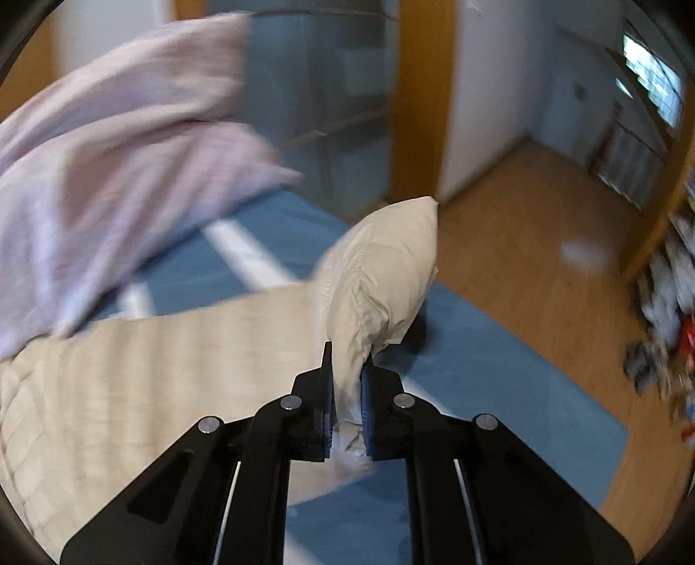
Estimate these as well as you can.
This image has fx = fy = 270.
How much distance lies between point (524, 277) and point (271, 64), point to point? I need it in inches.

56.0 in

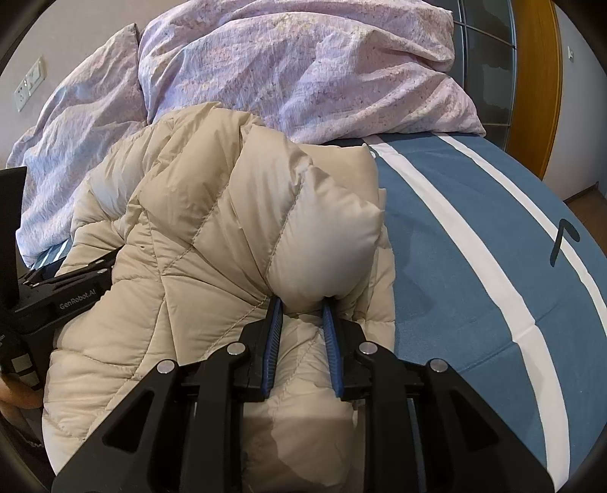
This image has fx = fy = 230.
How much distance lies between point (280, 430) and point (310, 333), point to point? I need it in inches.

1.9 in

